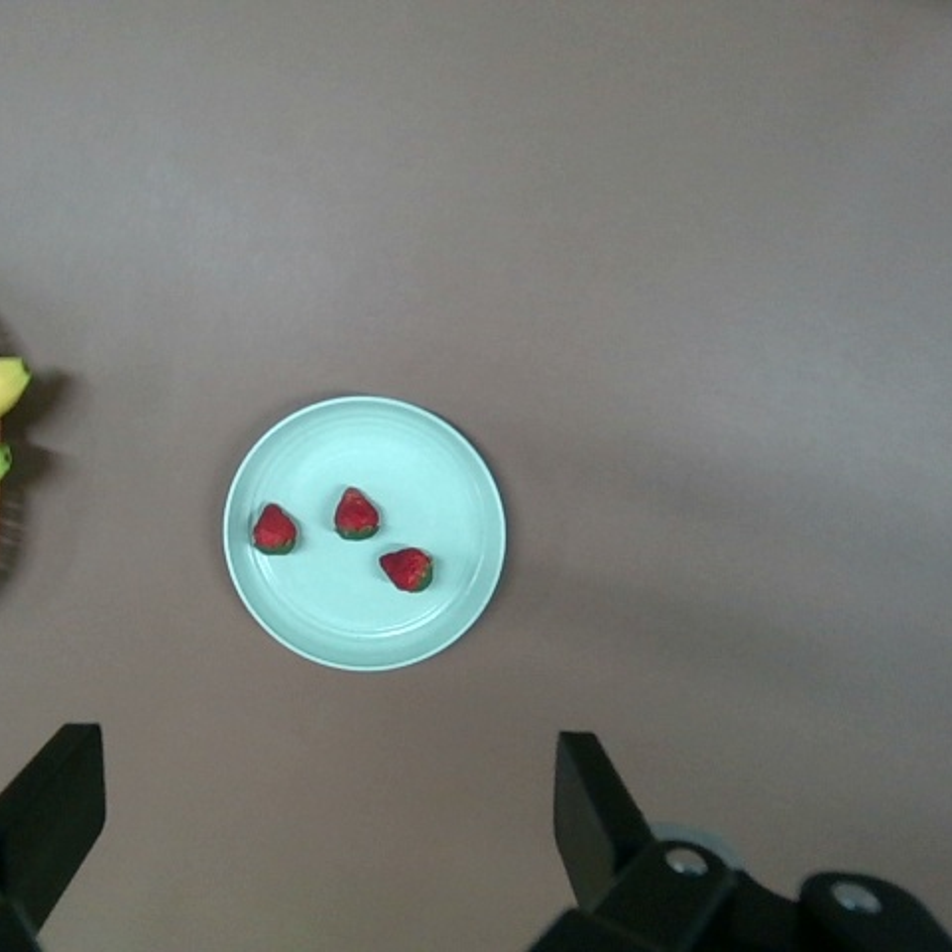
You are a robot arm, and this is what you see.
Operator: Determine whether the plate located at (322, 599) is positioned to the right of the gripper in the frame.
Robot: Nope.
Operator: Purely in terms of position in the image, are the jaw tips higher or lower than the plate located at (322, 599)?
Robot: Lower.
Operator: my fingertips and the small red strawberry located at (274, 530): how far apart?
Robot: 387mm.
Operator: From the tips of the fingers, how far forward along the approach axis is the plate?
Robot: 403mm.
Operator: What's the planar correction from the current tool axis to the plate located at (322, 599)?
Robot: 33mm left / 59mm down.
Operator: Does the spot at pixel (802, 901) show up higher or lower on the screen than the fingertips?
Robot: Lower.
